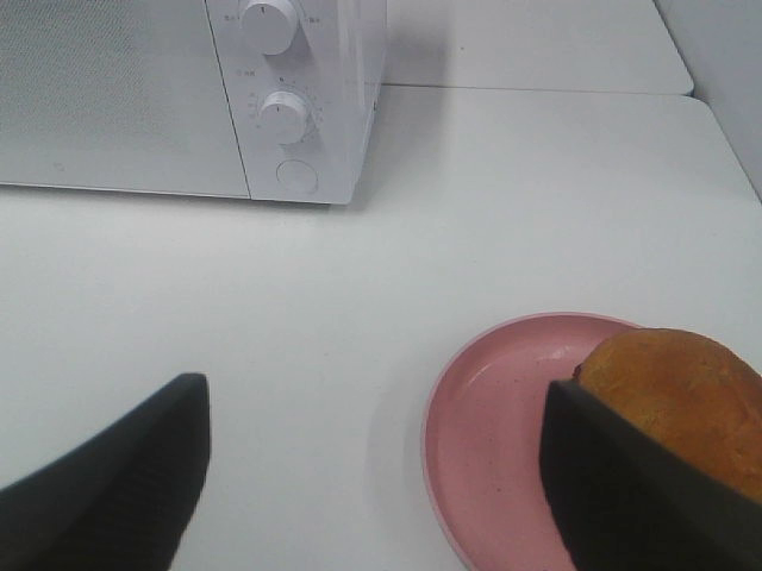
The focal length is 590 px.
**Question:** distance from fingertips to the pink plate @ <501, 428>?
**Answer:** Around 11.2 in to the pink plate @ <501, 428>.

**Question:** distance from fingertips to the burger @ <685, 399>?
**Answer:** Around 9.1 in to the burger @ <685, 399>.

